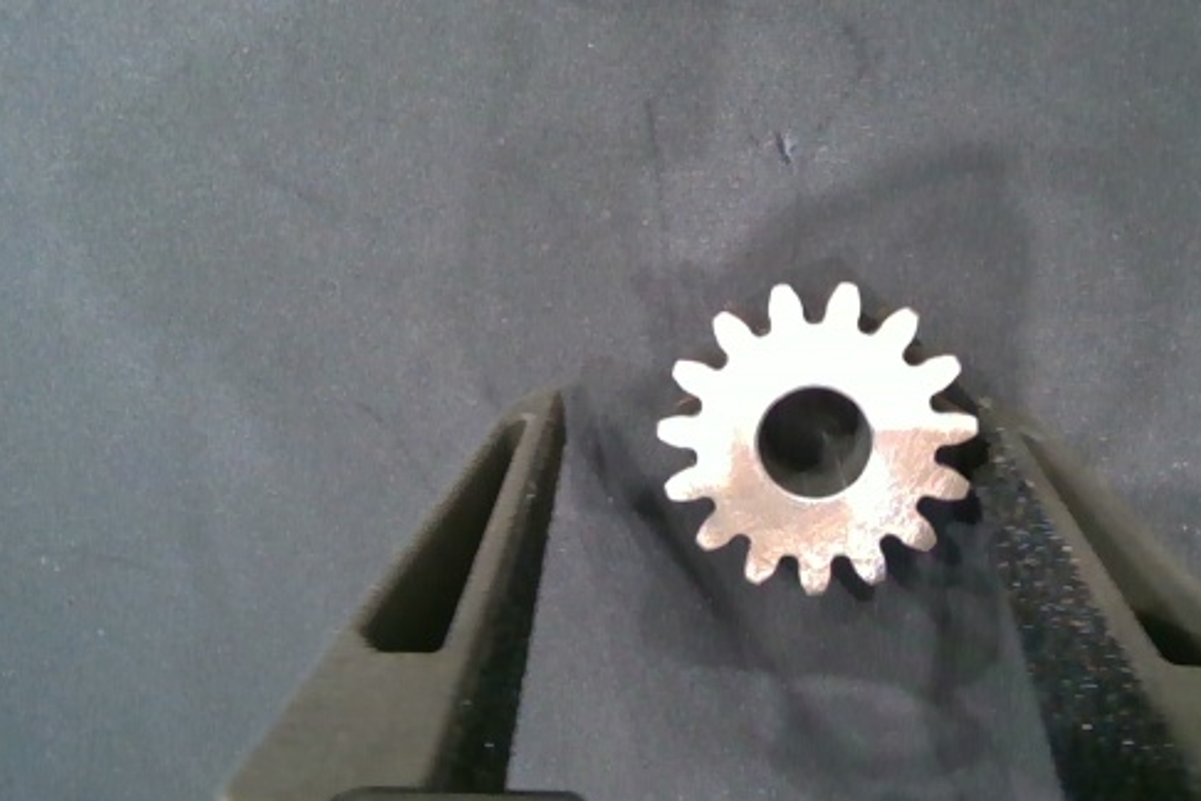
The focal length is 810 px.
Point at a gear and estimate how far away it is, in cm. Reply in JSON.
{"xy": [816, 431], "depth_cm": 12.8}
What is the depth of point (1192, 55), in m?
0.115
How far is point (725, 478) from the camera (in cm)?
11.3
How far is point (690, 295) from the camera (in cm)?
12.7
